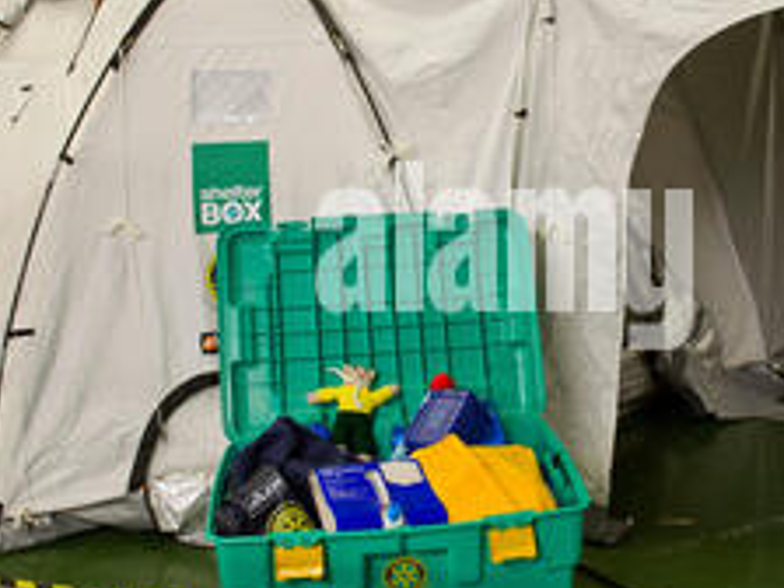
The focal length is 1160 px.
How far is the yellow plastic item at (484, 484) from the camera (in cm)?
285.5
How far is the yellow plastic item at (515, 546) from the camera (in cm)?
267.4
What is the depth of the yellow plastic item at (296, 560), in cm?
258.4
